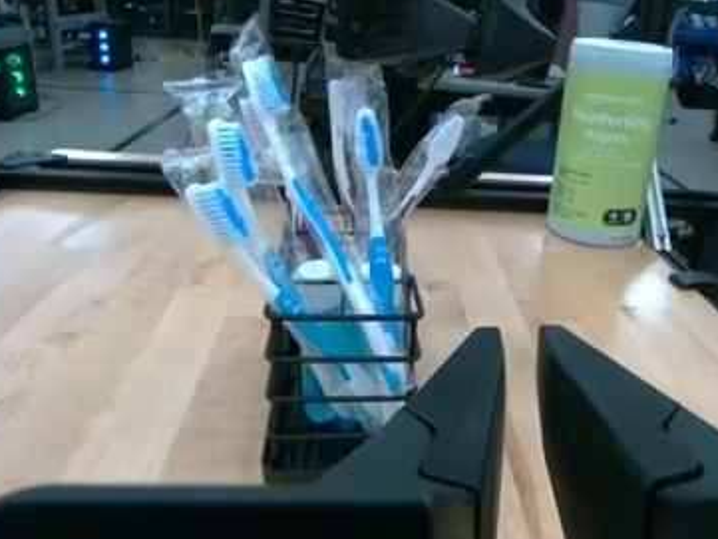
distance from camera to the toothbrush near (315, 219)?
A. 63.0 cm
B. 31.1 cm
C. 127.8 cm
B

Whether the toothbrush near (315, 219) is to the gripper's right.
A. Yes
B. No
B

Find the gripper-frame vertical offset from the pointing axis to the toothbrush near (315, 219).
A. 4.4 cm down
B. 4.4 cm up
A

